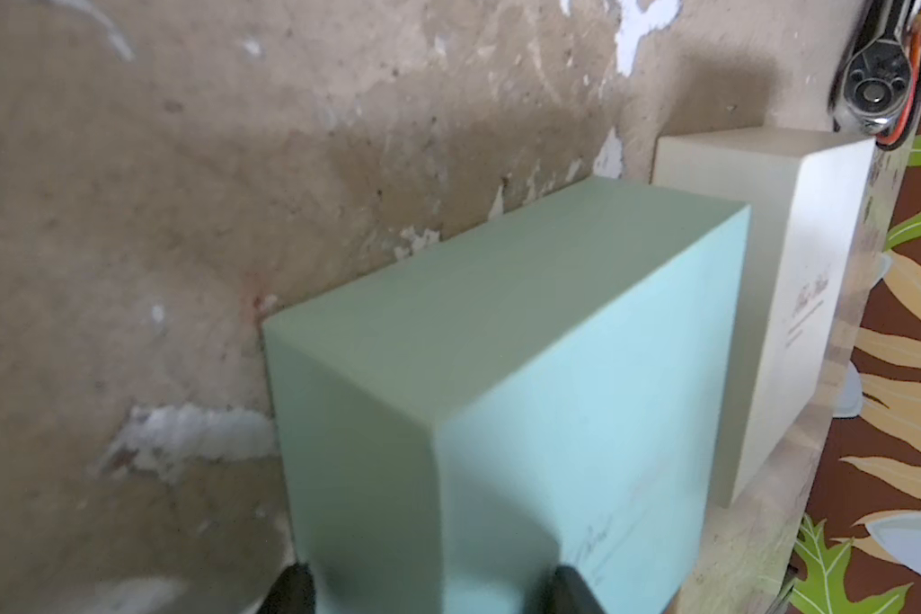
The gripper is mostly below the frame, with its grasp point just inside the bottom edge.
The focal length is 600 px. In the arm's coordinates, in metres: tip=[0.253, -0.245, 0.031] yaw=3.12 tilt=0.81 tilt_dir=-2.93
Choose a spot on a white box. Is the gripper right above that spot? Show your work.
White box: at (796, 173)
Going straight down, the gripper lands at: (433, 604)
Gap right in the picture ≈ 0.107 m
Gap up in the picture ≈ 0.052 m
Picture right, in the arm's axes = (cos(yaw), sin(yaw)) = (cos(3.12), sin(3.12)) = (-1.000, 0.022)
Picture up, in the arm's axes = (-sin(yaw), cos(yaw)) = (-0.022, -1.000)
Move = gap right × picture right + gap up × picture up = 0.107 × (-1.000, 0.022) + 0.052 × (-0.022, -1.000) = (-0.108, -0.050) m
New position = tip + move = (0.253, -0.245) + (-0.108, -0.050) = (0.145, -0.295) m
Length of the move = √((-0.108)² + (-0.050)²) = 0.119 m
Lined up (within 0.02 m)? 0.119 ≥ 0.02, so no
